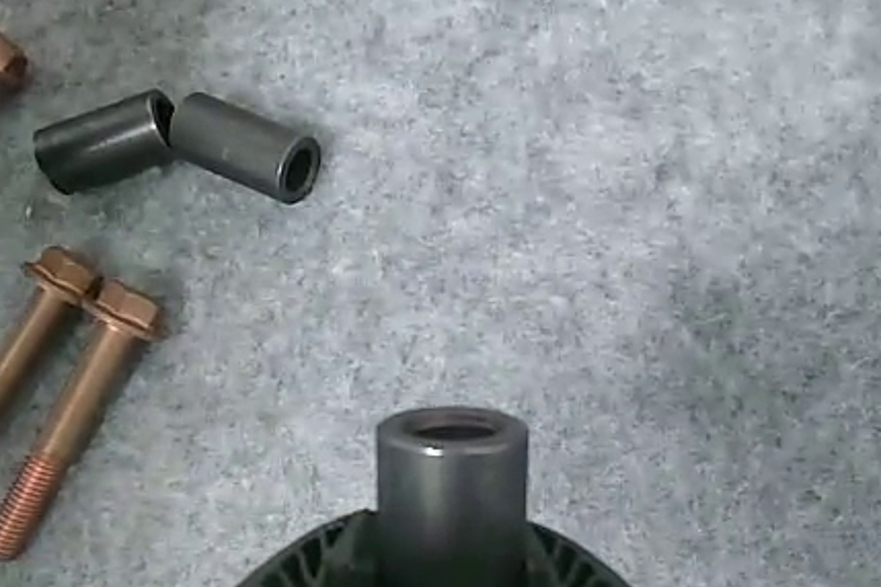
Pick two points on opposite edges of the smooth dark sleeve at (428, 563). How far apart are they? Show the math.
Physical span ~ 1.9 cm
Opposite edges: (376, 563), (524, 563)
Apparent span = 524 - 376 = 148 px
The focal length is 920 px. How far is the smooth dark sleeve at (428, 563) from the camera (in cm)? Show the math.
Depth = focal length * physical span / apparent span = 920 * 1.9 / 148 = 11.8 cm
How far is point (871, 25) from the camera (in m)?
0.220
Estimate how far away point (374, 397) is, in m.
0.226
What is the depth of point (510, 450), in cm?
11.5
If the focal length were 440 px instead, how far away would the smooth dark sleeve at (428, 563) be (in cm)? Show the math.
Depth = focal length * physical span / apparent span = 440 * 1.9 / 148 = 5.6 cm
